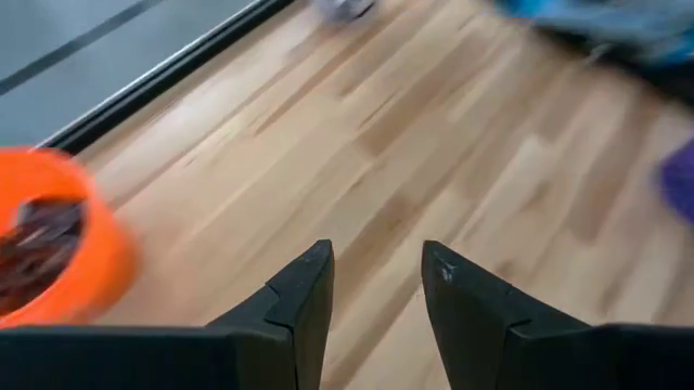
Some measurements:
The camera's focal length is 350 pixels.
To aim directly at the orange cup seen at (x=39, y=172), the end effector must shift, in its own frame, down.
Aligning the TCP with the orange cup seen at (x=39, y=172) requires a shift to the left.
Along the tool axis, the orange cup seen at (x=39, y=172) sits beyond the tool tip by 0.20 m.
